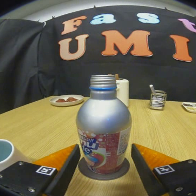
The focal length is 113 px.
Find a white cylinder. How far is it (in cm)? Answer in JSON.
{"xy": [123, 91], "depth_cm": 53.9}
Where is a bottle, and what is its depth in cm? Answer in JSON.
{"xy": [103, 127], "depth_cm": 11.2}
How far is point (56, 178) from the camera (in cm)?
6.6
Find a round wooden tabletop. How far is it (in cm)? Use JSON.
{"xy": [173, 134], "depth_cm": 27.7}
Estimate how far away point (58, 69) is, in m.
0.936
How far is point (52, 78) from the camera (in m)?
0.967
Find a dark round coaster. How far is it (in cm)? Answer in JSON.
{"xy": [103, 174], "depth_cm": 15.4}
